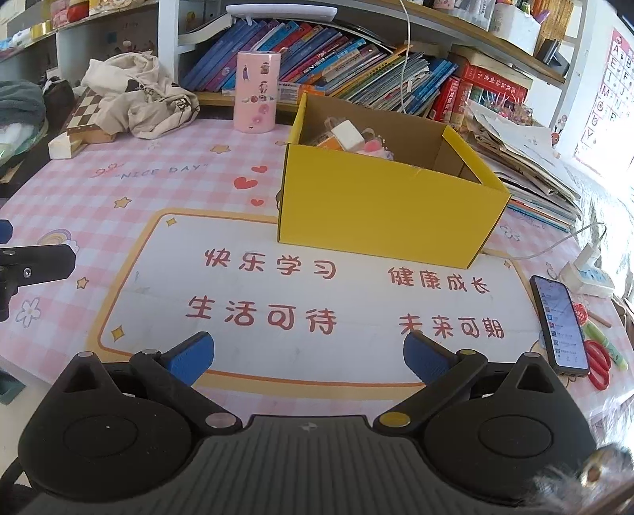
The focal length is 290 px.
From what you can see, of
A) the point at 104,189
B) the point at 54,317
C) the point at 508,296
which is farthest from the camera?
the point at 104,189

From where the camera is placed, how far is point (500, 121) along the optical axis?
55.3 cm

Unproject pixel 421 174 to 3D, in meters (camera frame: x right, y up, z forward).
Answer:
(0.107, 0.082, 0.252)

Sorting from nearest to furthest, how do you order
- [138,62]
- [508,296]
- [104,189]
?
[508,296] < [104,189] < [138,62]

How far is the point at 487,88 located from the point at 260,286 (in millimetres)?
742

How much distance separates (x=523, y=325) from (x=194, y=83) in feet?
2.671

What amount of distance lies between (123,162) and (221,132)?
20.4cm

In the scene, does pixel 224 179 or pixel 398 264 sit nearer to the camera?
pixel 398 264

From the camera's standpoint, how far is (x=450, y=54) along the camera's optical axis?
0.583 m

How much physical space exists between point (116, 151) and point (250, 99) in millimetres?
277

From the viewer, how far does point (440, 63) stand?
21.28 inches

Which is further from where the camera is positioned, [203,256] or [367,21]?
[367,21]

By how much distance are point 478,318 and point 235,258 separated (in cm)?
27.6

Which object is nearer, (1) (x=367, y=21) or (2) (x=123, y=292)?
(2) (x=123, y=292)

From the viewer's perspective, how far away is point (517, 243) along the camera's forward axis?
409mm

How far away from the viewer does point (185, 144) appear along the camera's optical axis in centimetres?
47.9

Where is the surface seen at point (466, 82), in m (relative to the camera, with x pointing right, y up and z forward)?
(0.401, 0.455, 0.557)

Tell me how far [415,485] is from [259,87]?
57.6 cm

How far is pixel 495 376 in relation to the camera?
0.238ft

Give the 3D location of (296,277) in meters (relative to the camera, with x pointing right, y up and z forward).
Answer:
(-0.010, -0.014, 0.296)

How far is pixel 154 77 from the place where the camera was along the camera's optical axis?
474 mm

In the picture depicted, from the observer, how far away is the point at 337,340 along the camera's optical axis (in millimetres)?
253

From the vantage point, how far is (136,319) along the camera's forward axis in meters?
0.236
